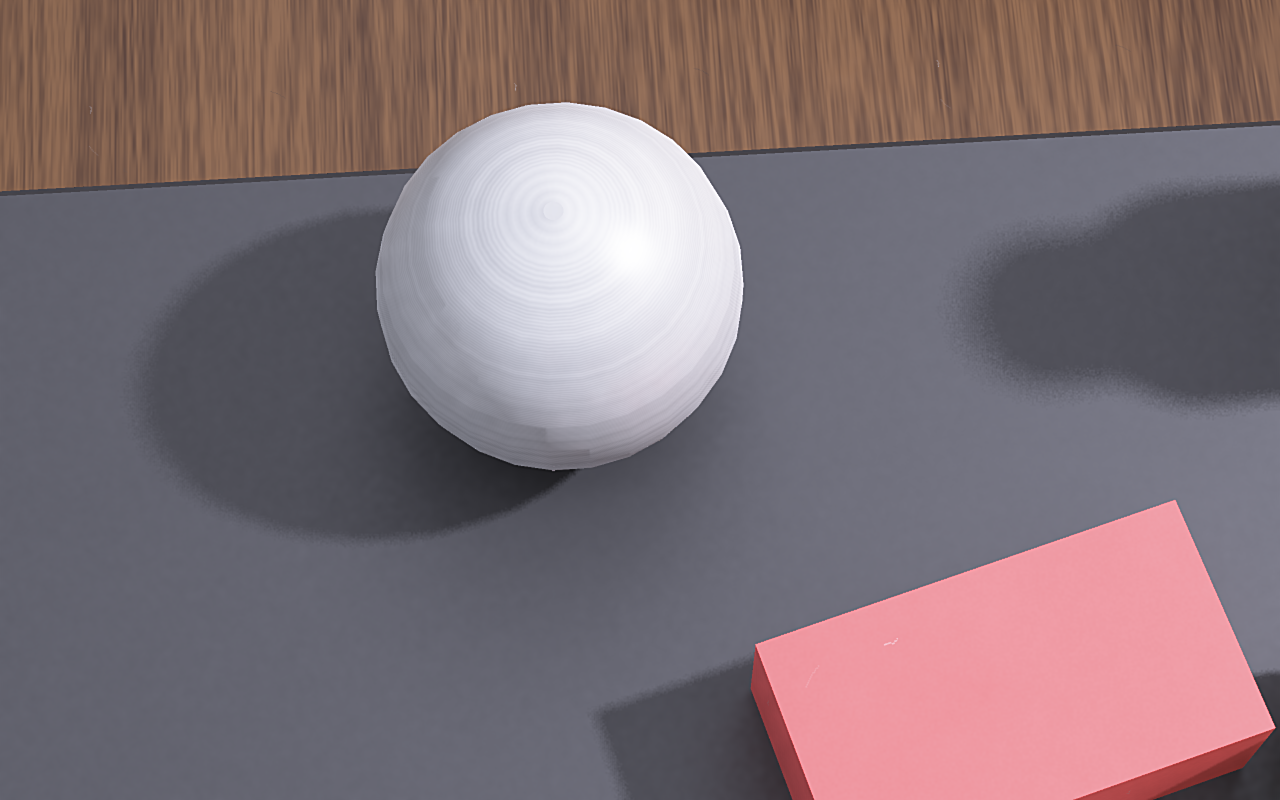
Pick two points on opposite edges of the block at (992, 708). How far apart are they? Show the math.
True size ≈ 8.3 cm
Endpoints: (785, 780), (1230, 626)
Apparent size = √((1230 - 785)² + (780 - 626)²) = 471 px
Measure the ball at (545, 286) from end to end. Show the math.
True size ≈ 6.5 cm
Endpoints: (377, 297), (742, 274)
Apparent size = √((742 - 377)² + (297 - 274)²) = 366 px
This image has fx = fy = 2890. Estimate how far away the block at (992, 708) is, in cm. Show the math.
Distance from the camera = focal length × true size / apparent size = 2890 × 8.3 / 471 = 50.9 cm
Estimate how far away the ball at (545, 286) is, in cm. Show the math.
Distance from the camera = focal length × true size / apparent size = 2890 × 6.5 / 366 = 51.3 cm
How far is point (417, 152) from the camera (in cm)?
150.4
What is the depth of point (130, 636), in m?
0.537
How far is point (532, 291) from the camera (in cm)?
49.2
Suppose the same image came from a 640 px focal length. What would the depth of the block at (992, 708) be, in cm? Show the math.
Distance from the camera = focal length × true size / apparent size = 640 × 8.3 / 471 = 11.3 cm
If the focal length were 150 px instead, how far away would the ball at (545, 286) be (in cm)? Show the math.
Distance from the camera = focal length × true size / apparent size = 150 × 6.5 / 366 = 2.7 cm
